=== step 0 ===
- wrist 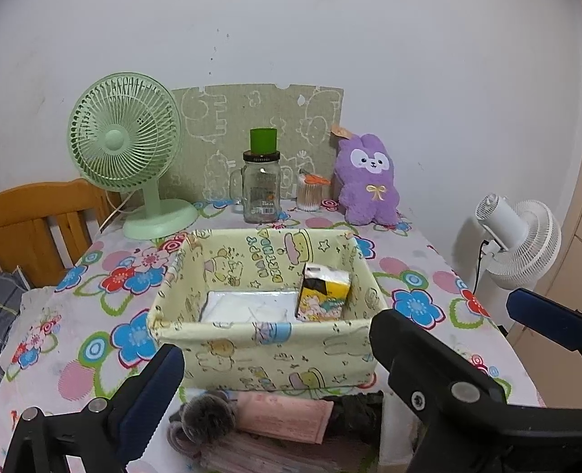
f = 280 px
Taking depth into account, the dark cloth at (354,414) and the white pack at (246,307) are 6.5 inches apart.
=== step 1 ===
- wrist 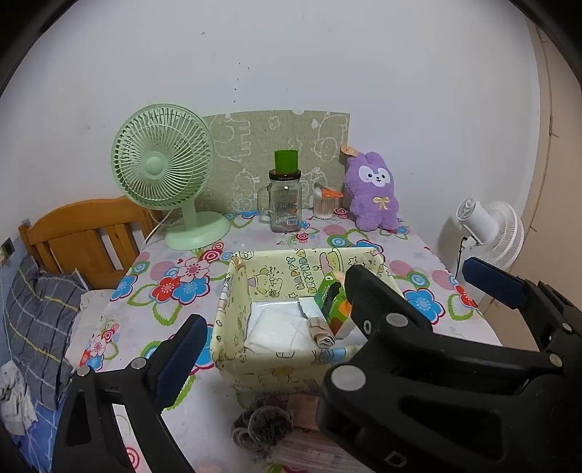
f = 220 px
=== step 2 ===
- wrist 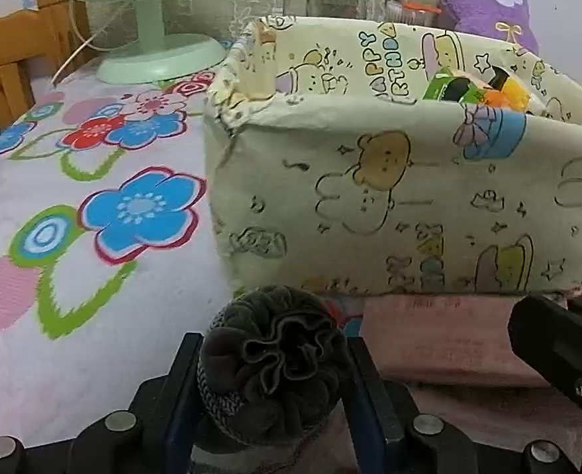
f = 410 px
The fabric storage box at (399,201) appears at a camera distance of 5.9 inches.
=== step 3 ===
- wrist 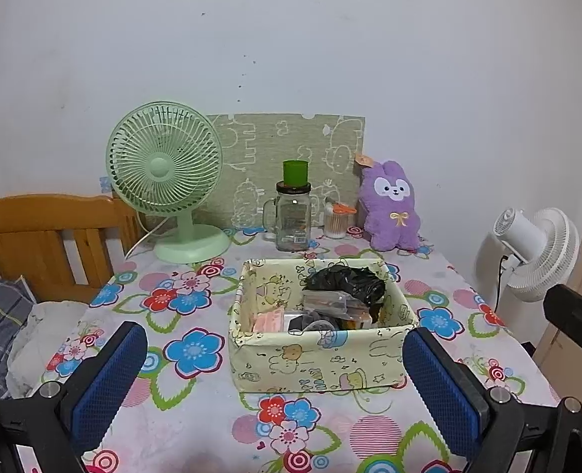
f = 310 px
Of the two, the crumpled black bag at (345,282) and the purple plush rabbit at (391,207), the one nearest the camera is the crumpled black bag.
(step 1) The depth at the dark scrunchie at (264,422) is 6.2 inches.
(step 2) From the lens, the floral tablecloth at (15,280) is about 7.7 inches away.
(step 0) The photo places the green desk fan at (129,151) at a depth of 15.1 inches.
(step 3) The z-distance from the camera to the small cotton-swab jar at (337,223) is 28.2 inches.
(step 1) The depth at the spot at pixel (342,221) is 22.9 inches.
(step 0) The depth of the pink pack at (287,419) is 7.6 inches.
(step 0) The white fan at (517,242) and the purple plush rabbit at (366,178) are 19.1 inches apart.
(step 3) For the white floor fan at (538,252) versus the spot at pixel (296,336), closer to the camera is the spot at pixel (296,336).
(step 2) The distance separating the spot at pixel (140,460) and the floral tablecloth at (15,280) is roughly 7.2 inches.
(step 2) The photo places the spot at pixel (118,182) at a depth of 10.6 inches.
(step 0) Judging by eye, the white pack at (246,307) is 11.8 inches from the camera.
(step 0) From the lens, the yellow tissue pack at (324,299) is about 11.2 inches away.
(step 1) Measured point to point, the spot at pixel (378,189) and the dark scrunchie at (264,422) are 20.8 inches apart.
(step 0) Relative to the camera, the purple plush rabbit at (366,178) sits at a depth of 22.2 inches.
